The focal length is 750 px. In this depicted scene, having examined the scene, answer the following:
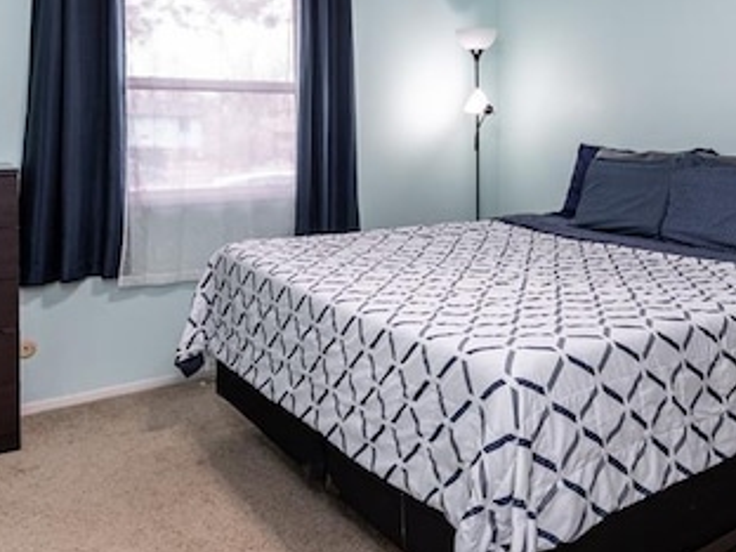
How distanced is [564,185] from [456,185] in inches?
28.8

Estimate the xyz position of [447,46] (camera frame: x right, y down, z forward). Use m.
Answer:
(0.51, -1.45, 4.58)

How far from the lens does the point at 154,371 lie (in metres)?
3.95

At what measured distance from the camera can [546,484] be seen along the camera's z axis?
157 cm

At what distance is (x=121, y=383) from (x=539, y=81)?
2911mm

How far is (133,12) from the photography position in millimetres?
3618

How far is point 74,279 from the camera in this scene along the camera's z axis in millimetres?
3636

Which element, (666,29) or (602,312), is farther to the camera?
(666,29)

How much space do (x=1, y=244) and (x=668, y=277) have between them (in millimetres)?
2494

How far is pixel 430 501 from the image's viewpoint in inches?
70.1

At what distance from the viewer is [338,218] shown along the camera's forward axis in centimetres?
422

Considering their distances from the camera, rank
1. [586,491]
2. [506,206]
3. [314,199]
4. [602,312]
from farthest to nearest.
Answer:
1. [506,206]
2. [314,199]
3. [602,312]
4. [586,491]

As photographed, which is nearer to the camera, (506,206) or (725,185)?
(725,185)

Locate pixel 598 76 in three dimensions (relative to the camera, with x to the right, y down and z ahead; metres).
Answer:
(1.33, -1.15, 4.12)

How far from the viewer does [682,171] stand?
3.17 meters

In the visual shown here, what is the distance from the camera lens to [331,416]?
2.22 metres

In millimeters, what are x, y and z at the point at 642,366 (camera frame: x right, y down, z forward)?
(649, 211, 1728)

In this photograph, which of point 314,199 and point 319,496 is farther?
point 314,199

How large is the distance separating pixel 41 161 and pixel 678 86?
308cm

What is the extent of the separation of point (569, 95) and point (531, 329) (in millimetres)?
2907

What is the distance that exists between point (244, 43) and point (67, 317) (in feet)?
5.18

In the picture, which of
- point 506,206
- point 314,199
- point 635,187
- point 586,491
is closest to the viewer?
point 586,491

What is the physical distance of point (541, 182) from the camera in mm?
4645
